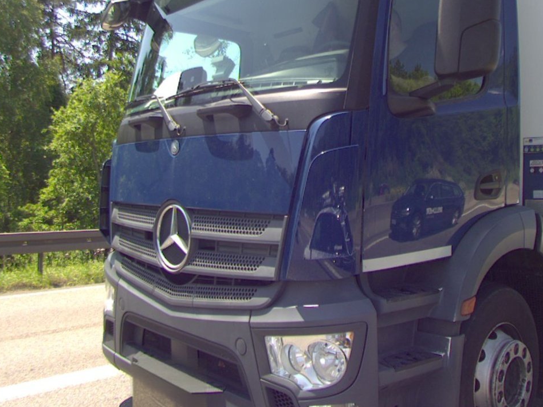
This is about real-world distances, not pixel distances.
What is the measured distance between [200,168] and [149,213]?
61 centimetres

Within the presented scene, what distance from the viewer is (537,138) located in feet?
12.3

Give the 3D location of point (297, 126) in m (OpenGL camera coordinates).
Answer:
(0.12, 0.34, -2.60)

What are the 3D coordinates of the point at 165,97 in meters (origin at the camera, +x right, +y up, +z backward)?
(-0.65, 0.63, -3.46)

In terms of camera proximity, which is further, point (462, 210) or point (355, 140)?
point (462, 210)

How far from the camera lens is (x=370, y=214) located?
2.44 metres

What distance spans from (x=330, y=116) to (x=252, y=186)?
531 millimetres

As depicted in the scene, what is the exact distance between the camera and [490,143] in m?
3.01

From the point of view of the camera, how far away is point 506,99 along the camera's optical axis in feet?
10.3

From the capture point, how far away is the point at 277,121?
8.80ft

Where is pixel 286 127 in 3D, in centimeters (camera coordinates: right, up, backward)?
(7, 34, -262)

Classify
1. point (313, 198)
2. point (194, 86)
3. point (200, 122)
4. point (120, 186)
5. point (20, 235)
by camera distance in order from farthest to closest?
point (20, 235) > point (120, 186) > point (194, 86) > point (200, 122) > point (313, 198)

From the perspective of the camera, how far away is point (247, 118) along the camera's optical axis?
284 centimetres

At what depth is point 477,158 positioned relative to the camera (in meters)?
2.96

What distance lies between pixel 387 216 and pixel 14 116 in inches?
1010

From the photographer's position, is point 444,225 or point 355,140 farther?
point 444,225

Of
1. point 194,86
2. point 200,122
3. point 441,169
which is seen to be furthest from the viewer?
point 194,86

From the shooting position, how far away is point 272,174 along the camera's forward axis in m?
2.67

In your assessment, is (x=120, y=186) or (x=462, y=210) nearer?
(x=462, y=210)

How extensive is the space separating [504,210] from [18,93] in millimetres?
26458

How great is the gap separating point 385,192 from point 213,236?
96 cm

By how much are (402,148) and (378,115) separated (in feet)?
0.59

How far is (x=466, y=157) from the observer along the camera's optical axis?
2.90 meters
